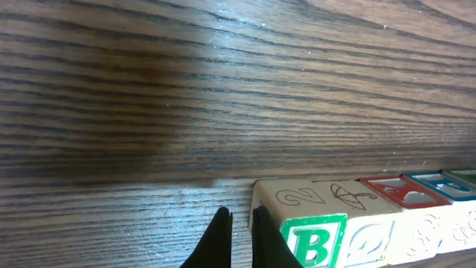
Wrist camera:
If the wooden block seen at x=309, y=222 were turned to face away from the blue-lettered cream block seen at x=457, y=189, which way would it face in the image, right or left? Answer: left
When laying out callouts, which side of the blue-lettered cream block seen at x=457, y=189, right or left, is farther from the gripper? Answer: right
